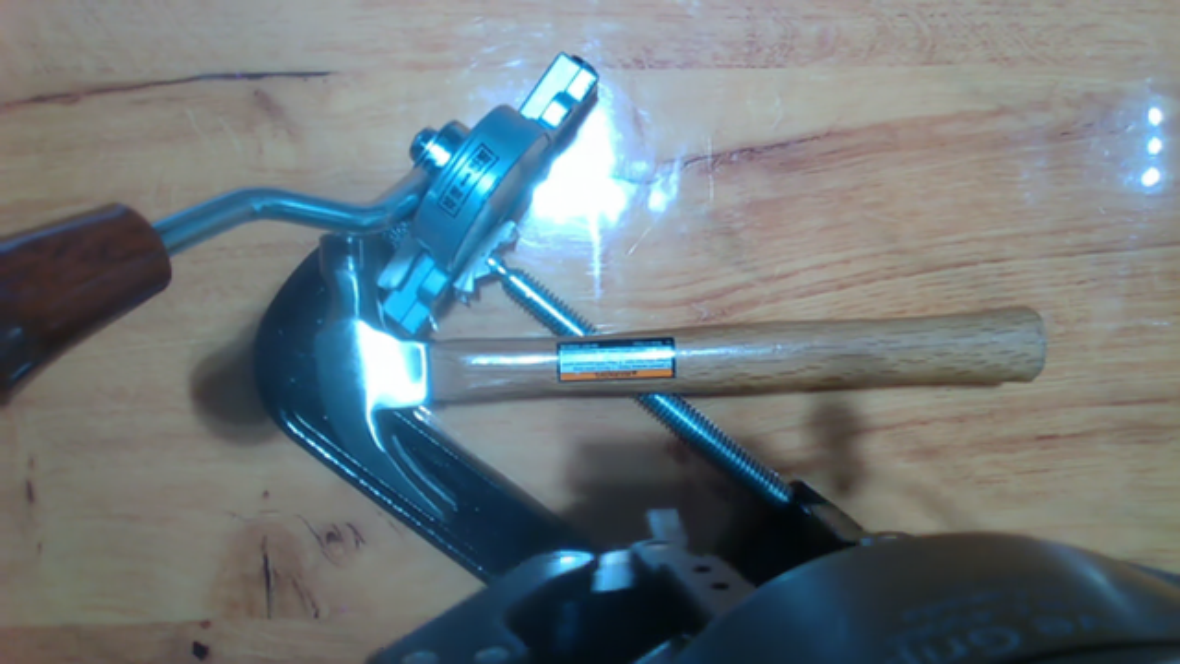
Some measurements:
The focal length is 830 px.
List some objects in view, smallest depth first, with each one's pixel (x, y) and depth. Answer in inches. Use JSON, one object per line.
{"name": "metal tool with brown handle", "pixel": [61, 283], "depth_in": 8.5}
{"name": "metal tool with brown handle", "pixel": [1002, 345], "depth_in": 15.0}

